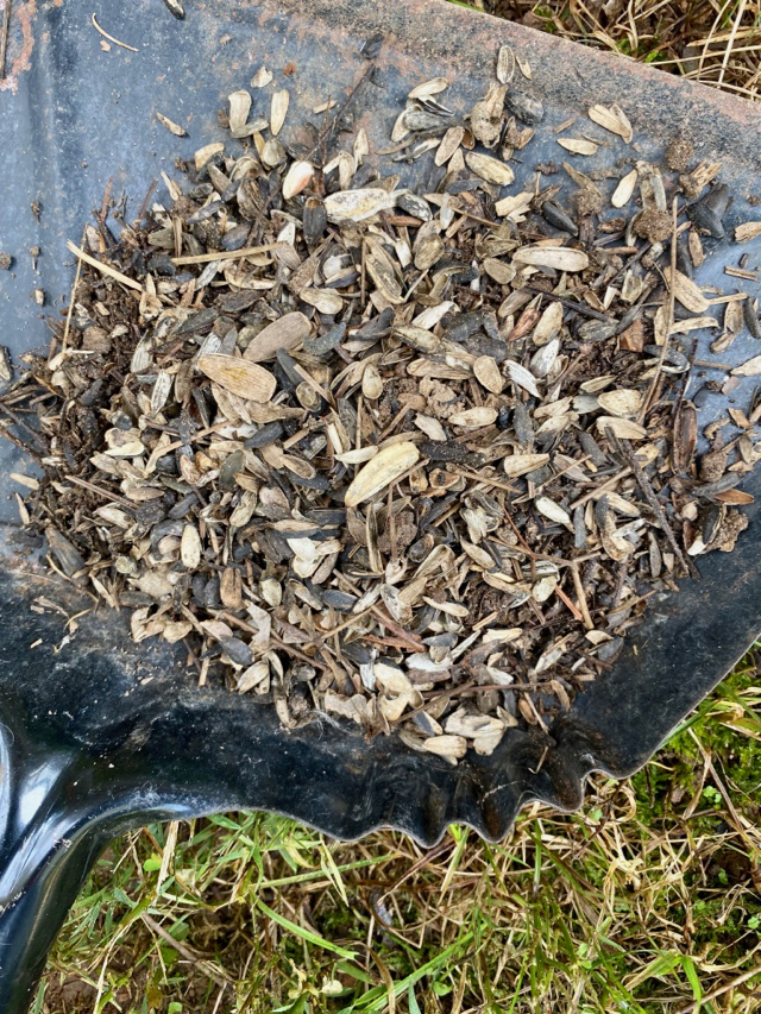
Question: How far is the seed husk near [239, 377] from me, looking through this camera in cm? Answer in JSON.
Answer: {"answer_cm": 22.7}

Question: what is distance of the small stick near [668, 319] to the camera
Give it in cm. Answer in JSON.
Answer: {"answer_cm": 23.6}

Question: Estimate the real-world distance between the seed husk near [239, 377] and the striped seed shell near [357, 205]. Give it in cm. Answer in JSON.
Answer: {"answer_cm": 4.9}

Question: Estimate how far the spot at pixel [68, 756] lies from the small stick near [668, 319] in the physical scene. Give it in cm. Answer in JSON.
Answer: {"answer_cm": 17.0}

